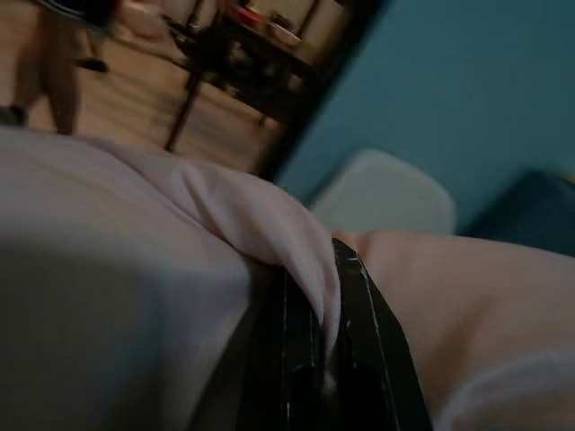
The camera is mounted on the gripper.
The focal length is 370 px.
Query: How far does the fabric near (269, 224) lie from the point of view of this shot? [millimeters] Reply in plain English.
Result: The fabric near (269, 224) has a depth from the camera of 85 millimeters.
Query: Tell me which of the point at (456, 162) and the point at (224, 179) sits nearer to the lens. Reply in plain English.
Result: Measured from the camera, the closer of the point at (456, 162) and the point at (224, 179) is the point at (224, 179).
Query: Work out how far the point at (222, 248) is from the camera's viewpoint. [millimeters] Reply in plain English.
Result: The point at (222, 248) appears at a camera distance of 88 millimeters.
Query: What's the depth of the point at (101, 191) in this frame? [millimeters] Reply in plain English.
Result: The distance between the lens and the point at (101, 191) is 93 millimeters.
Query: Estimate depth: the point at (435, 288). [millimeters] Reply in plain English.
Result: Measured from the camera, the point at (435, 288) is 98 millimeters away.
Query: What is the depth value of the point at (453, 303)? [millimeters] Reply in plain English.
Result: From the look of it, the point at (453, 303) is 92 millimeters from the camera.
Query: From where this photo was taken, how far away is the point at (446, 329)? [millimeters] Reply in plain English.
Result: The point at (446, 329) is at a depth of 85 millimeters.
